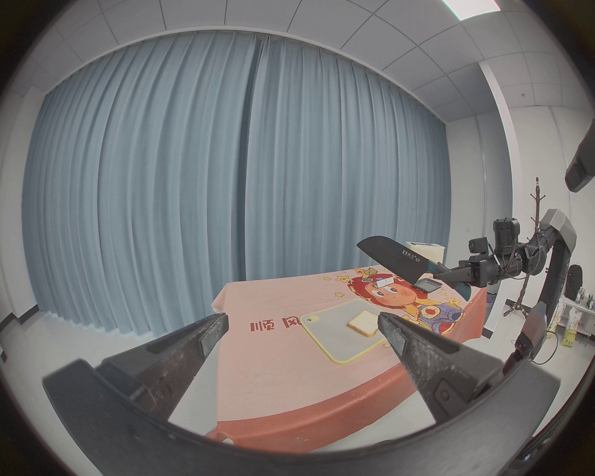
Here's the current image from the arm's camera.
Operator: Let me know the depth of the surface at 332,227. In metres, please. A rough figure will do. Reply in plain English.
Robot: Roughly 1.36 m from the viewpoint.
Operator: Between the surface at 248,157 and the surface at 288,301, which is nearer the lens? Reply in plain English.
Robot: The surface at 288,301 is closer.
Operator: I'd like the distance from the camera to the surface at 235,291. In metres, please. A rough figure will do. Reply in plain English.
Robot: 0.60 m from the camera.
Operator: Which is at a greater distance from the camera, the surface at 415,274 or the surface at 190,118? Reply in plain English.
Robot: The surface at 190,118, I'd say.
Operator: Checking: how far is the surface at 172,293 from my camera right now (metres)? A rough figure will do. Reply in plain English.
Robot: Its depth is about 1.02 m.
Operator: Give the 3D distance separating the surface at 248,157 and the surface at 332,227. In metres, please. A rough figure will do. Reply in plain English.
Robot: Roughly 0.86 m in a straight line.
